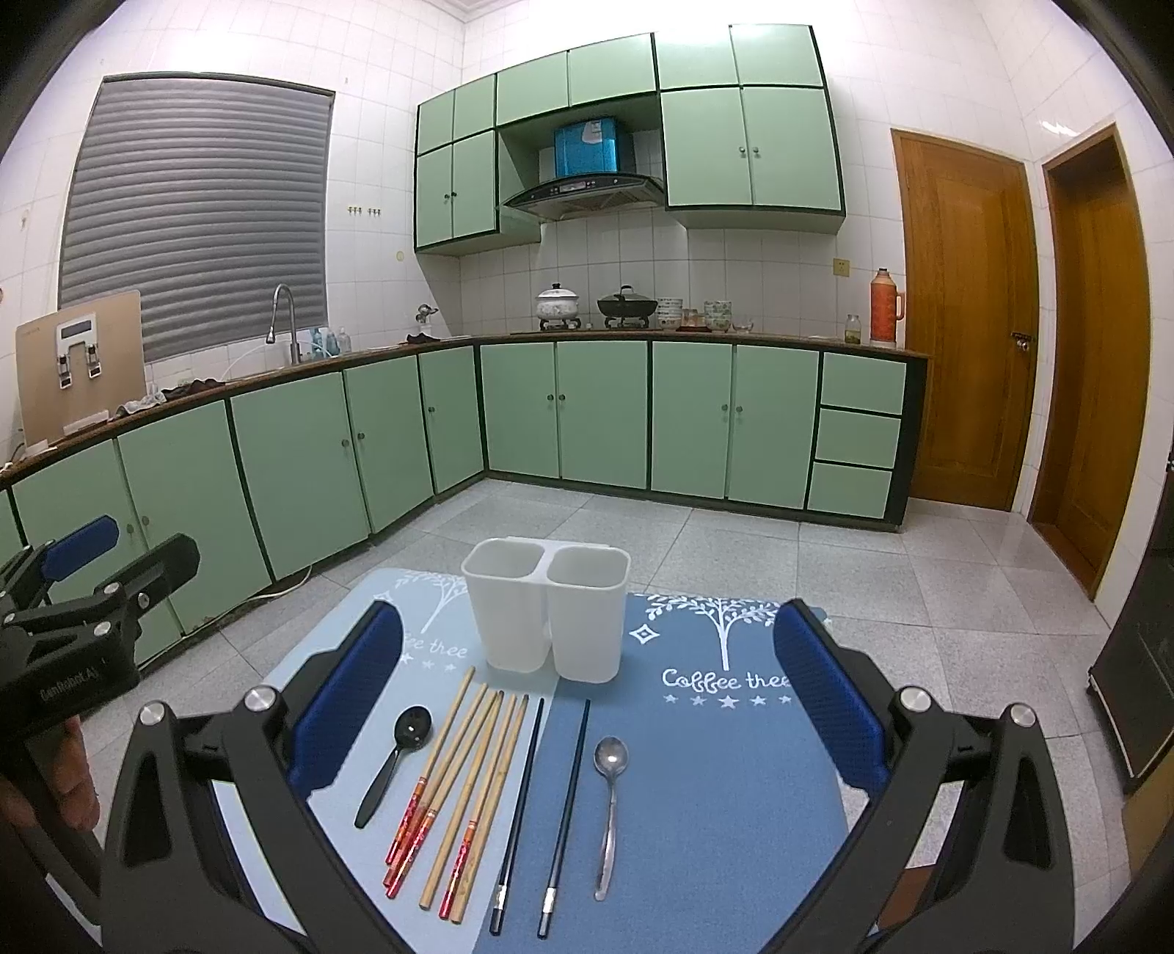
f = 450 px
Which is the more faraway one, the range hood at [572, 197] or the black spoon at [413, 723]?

the range hood

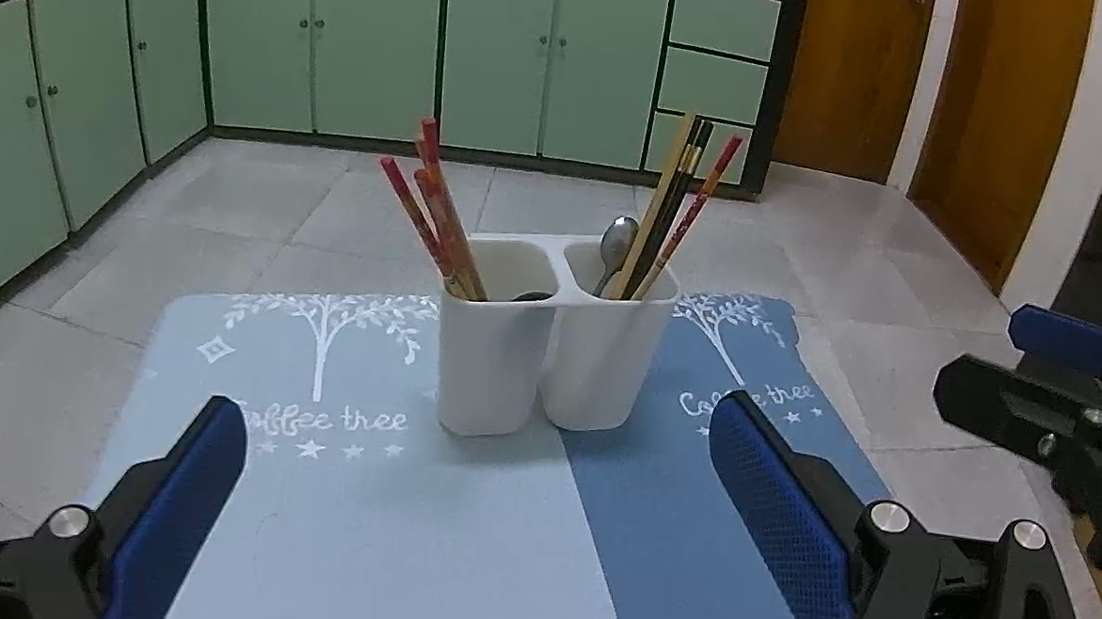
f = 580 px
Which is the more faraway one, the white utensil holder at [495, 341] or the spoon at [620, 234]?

the spoon

